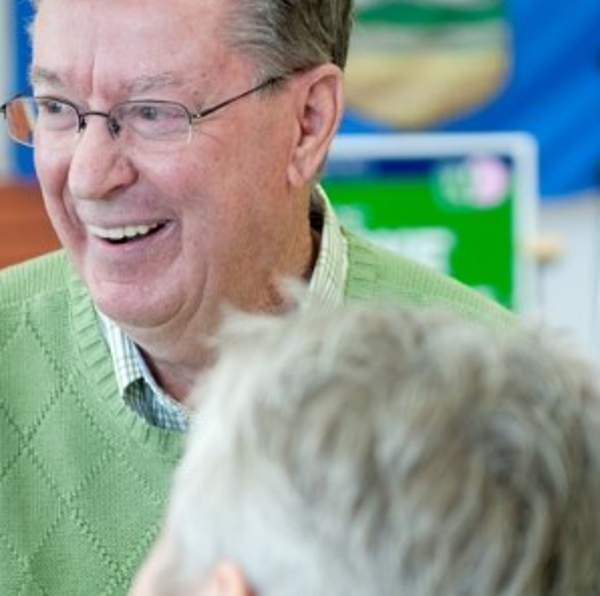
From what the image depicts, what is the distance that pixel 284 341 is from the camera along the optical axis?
1184 millimetres

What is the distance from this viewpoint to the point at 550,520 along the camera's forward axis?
115 cm

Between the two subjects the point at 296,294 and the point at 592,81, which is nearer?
the point at 296,294

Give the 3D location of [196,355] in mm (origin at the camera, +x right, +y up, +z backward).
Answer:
(-87, -48, -1853)

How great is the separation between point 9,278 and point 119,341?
15 cm

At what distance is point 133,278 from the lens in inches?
70.6

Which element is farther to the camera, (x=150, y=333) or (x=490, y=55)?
(x=490, y=55)

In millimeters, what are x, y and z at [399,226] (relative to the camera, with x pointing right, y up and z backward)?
(223, 160, -4994)

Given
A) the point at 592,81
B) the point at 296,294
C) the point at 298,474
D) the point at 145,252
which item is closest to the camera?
the point at 298,474

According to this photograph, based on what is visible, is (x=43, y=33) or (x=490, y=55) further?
(x=490, y=55)

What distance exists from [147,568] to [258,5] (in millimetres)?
741

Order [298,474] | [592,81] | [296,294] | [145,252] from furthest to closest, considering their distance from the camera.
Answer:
1. [592,81]
2. [145,252]
3. [296,294]
4. [298,474]

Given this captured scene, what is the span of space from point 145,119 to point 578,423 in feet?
2.30

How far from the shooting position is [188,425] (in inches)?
72.9

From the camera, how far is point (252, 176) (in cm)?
185

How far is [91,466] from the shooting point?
184cm

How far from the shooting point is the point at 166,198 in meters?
1.81

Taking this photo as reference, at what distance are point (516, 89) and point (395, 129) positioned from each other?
354 mm

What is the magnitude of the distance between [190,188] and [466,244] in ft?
10.6

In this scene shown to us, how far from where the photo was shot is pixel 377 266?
1976mm

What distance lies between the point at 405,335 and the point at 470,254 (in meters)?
3.85

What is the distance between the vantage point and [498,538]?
1131 millimetres

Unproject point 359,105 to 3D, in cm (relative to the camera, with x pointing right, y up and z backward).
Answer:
(16, 52, -606)
